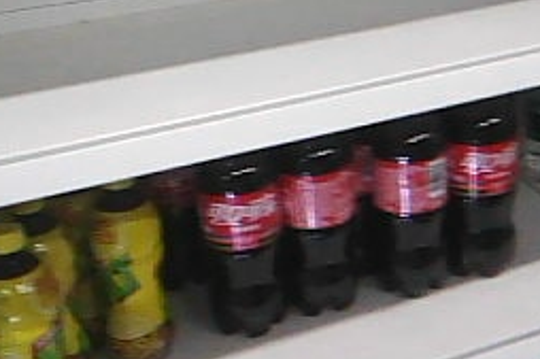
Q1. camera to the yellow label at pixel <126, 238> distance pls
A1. 945 mm

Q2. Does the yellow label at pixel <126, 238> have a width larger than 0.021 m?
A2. yes

